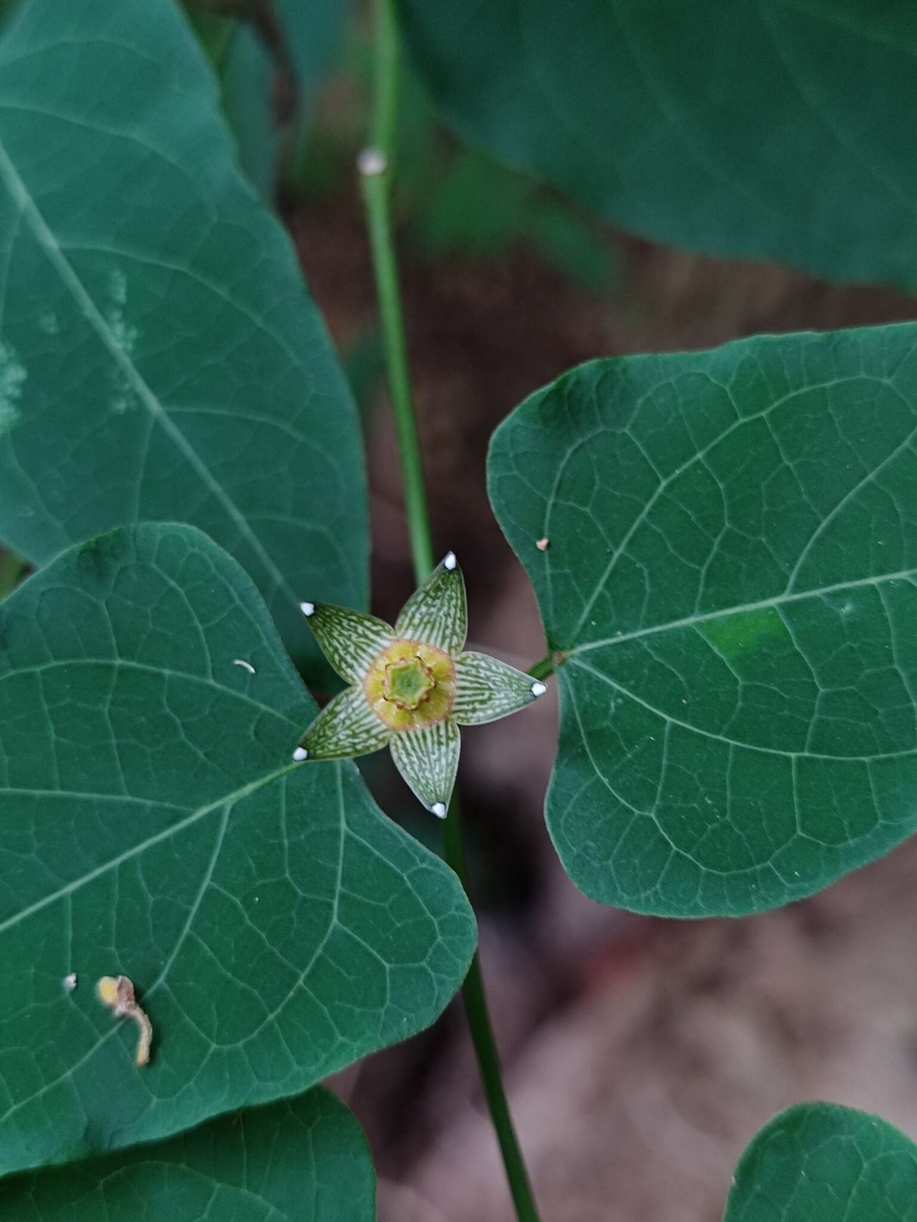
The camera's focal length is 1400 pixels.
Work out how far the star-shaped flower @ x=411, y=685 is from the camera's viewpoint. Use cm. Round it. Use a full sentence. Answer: The distance from the camera to the star-shaped flower @ x=411, y=685 is 10 centimetres.
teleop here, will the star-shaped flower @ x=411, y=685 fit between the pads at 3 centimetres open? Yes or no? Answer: yes
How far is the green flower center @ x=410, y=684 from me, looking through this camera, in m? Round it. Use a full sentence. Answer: The depth of the green flower center @ x=410, y=684 is 0.10 metres.
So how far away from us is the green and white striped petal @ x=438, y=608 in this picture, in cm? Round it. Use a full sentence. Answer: The camera sees the green and white striped petal @ x=438, y=608 at a depth of 10 centimetres.
